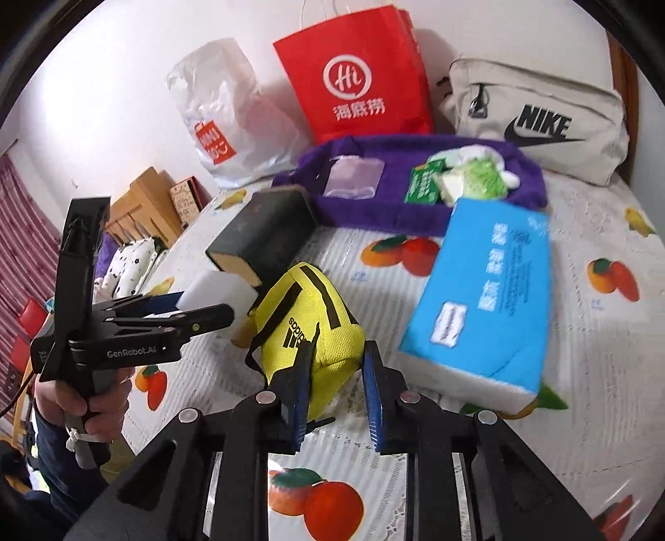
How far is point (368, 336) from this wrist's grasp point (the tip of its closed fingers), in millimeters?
83

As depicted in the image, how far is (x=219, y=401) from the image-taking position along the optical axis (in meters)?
0.204

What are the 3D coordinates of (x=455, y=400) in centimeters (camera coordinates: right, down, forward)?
(8.1, 8.2, 15.1)

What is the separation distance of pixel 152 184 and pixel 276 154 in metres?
0.660

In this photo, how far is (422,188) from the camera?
28.9 cm

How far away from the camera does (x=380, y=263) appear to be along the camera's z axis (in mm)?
255

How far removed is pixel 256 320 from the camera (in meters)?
0.184

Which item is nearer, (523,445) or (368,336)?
(523,445)

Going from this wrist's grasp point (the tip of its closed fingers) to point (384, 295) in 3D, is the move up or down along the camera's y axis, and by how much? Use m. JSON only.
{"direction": "up", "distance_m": 0.025}

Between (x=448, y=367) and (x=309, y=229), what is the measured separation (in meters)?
0.239

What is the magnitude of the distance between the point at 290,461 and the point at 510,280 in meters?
0.196

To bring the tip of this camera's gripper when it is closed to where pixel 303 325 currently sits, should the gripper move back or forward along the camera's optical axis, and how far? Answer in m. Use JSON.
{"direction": "forward", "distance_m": 0.019}

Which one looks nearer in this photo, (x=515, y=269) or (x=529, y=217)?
(x=515, y=269)

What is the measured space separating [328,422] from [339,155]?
41.9 cm

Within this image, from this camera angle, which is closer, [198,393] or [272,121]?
[198,393]

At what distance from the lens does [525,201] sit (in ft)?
0.633

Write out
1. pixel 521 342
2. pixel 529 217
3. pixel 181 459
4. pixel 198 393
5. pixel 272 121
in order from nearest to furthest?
pixel 181 459 → pixel 521 342 → pixel 529 217 → pixel 198 393 → pixel 272 121

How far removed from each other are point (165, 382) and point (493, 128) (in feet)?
1.859

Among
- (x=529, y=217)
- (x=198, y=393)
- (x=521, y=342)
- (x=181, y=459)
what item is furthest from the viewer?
(x=198, y=393)

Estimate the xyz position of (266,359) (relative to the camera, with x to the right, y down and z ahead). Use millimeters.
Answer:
(-49, 51, 163)

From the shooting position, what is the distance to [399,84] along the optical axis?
0.305 metres

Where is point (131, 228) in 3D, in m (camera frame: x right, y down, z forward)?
(-1.122, -0.296, 1.036)

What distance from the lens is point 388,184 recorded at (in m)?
0.336

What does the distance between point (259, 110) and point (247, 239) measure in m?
0.314

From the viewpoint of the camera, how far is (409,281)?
0.756ft

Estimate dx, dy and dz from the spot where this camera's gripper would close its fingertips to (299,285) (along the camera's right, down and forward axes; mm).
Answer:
(-26, -35, 37)

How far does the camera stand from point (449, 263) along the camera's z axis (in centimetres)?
15.9
